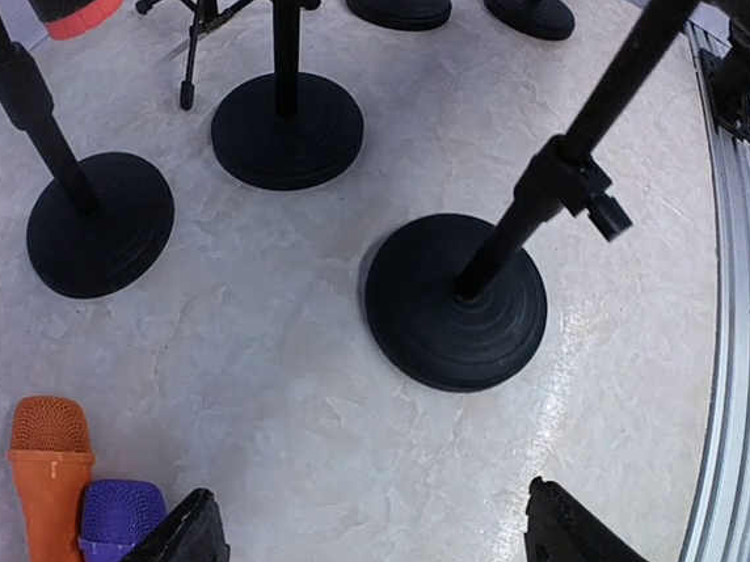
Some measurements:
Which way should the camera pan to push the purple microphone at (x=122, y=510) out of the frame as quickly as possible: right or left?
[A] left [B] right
B
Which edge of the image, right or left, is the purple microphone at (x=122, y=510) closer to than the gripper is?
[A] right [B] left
B
